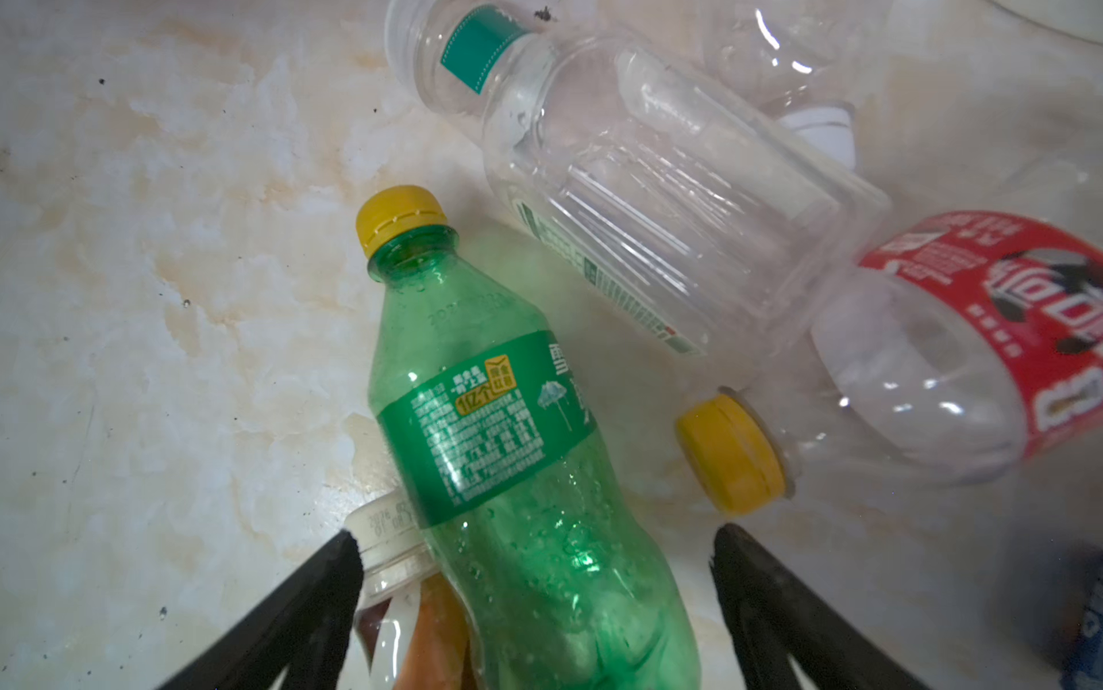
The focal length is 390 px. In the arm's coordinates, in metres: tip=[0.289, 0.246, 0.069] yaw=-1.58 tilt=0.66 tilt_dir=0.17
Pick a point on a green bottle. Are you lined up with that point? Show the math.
Green bottle: pixel (557, 571)
Spot straight below the gripper: (531, 548)
Error right in the image: about 0.007 m
Error up in the image: about -0.004 m
Image right, in the arm's axes = (cos(yaw), sin(yaw)) = (cos(-1.58), sin(-1.58)) = (-0.009, -1.000)
Image up, in the arm's axes = (-sin(yaw), cos(yaw)) = (1.000, -0.009)
Move = error right * image right + error up * image up = 0.007 * (-0.009, -1.000) + (-0.004) * (1.000, -0.009) = (-0.004, -0.007) m
Target = tip + move = (0.289, 0.246) + (-0.004, -0.007) = (0.285, 0.239) m
Distance to move = sqrt((-0.004)^2 + (-0.007)^2) = 0.008 m
Lined up (within 0.02 m)? 0.008 < 0.02, so yes
